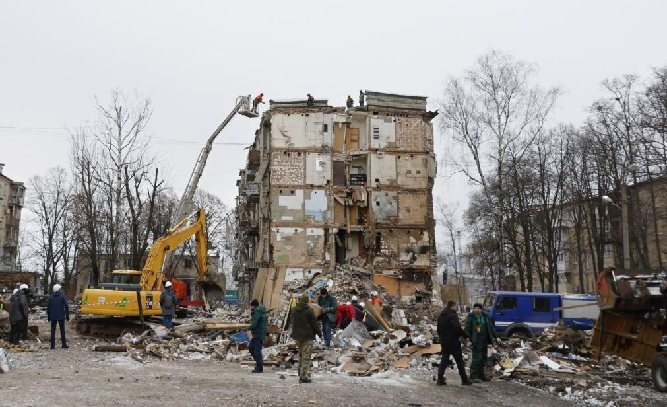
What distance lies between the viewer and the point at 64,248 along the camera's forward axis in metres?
43.7

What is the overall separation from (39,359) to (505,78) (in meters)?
26.8

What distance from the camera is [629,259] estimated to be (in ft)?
67.8

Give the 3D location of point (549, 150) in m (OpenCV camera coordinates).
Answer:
(12.25, -2.98, 31.58)

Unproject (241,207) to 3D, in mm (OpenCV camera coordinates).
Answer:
(-7108, 330, 42781)

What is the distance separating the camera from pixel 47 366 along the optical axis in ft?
39.9

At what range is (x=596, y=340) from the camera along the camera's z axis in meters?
12.3

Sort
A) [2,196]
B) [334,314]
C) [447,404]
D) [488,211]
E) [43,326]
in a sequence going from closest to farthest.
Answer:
[447,404] → [334,314] → [43,326] → [488,211] → [2,196]

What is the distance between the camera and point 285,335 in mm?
16453

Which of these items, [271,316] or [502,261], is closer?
[271,316]

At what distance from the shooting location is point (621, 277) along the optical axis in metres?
11.1

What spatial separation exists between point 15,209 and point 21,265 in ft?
71.1

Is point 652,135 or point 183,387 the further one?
point 652,135

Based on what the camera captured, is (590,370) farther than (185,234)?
No

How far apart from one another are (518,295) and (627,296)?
10.4 metres

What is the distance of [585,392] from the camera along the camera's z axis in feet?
33.2

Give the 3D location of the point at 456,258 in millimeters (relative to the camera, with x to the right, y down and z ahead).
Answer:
(12469, 5568, 56188)

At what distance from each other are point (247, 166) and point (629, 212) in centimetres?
2567

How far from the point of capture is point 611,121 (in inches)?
1104

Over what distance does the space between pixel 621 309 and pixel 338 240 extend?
23928mm

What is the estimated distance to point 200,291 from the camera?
3941cm

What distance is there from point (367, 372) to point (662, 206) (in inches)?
977

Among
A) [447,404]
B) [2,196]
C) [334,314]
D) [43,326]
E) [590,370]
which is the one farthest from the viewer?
[2,196]
